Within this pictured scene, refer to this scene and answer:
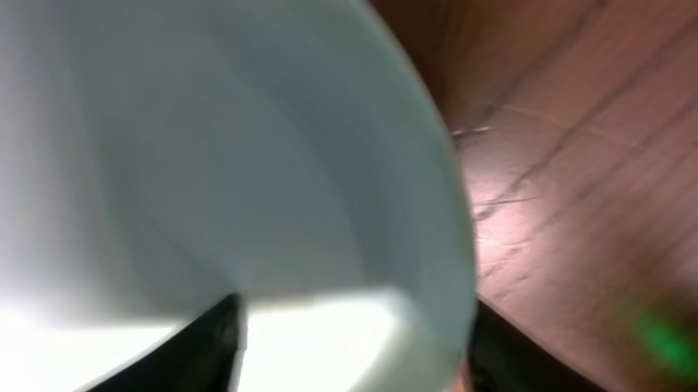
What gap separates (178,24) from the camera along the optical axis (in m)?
0.088

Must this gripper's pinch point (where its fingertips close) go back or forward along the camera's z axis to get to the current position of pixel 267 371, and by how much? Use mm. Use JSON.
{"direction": "forward", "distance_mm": 28}

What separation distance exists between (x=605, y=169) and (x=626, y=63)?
28mm

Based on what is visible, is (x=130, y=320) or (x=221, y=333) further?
(x=130, y=320)

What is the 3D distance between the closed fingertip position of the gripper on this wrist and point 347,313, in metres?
0.020

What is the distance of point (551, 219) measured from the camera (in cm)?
10.4

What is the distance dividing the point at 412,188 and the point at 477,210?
2.1cm

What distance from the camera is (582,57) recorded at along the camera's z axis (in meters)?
0.086

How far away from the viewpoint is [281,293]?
112mm

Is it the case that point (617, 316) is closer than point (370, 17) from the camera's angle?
No

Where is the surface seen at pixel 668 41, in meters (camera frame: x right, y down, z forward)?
(0.077, -0.036, 0.084)

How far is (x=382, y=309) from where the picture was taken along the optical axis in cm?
11.4

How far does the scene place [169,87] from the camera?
0.094m

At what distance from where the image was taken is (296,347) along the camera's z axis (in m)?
0.119

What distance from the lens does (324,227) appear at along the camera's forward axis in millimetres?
106

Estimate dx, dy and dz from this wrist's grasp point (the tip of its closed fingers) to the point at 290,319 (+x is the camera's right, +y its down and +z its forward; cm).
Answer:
(-1.8, 0.6, 2.0)

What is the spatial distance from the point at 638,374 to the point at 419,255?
0.313 feet

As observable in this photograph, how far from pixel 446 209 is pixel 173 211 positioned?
0.081 metres

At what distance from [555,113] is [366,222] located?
0.059 meters

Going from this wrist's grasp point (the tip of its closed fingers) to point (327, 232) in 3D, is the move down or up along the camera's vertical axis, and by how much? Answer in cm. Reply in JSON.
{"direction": "up", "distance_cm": 2.3}

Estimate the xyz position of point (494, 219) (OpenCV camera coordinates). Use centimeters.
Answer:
(4.5, 0.7, 10.6)

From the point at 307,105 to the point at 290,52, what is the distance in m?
0.014

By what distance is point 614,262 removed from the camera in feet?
0.356

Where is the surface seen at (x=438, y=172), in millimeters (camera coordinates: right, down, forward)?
(27, -6, 101)
